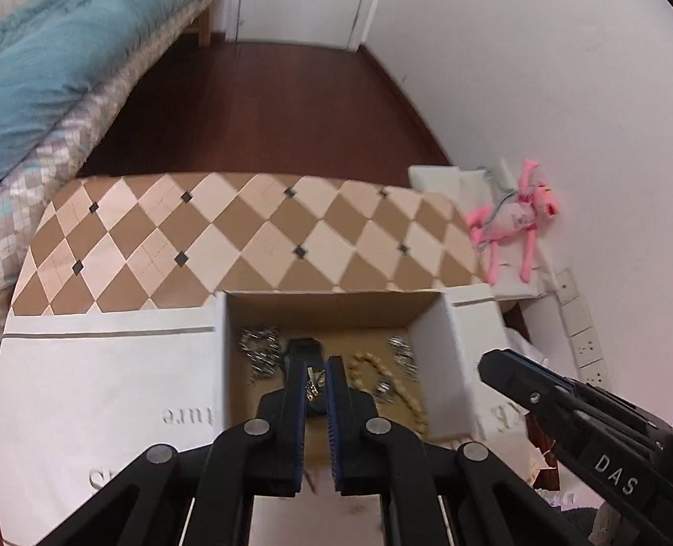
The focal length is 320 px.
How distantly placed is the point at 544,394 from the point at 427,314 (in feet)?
0.520

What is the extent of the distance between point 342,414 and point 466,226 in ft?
1.273

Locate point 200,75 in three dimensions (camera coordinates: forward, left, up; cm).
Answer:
(129.1, 68.4, 104.4)

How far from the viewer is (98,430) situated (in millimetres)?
181

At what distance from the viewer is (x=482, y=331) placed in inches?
12.95

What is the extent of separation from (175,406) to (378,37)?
86.95 inches

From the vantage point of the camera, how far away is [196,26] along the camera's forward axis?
1420 mm

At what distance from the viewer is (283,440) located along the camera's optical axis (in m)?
0.076

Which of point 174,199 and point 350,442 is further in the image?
point 174,199

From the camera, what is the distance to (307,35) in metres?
1.720

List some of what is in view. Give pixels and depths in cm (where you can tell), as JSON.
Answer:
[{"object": "white lettered cloth", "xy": [106, 396], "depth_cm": 19.8}, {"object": "small silver charm", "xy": [314, 379]}, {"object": "silver chain", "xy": [260, 345]}, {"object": "black watch", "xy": [305, 346], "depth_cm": 22.5}, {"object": "beaded bracelet", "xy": [411, 403]}, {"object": "open cardboard box", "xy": [434, 345], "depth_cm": 25.9}]

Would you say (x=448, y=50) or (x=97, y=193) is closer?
(x=97, y=193)

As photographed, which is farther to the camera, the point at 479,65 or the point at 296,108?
the point at 296,108

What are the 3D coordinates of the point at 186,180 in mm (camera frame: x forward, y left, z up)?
(333, 177, 113)

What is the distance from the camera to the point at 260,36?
5.440ft

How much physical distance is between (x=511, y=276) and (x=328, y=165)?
0.730 meters

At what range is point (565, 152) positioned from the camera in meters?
0.641

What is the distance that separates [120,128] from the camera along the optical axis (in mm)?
974
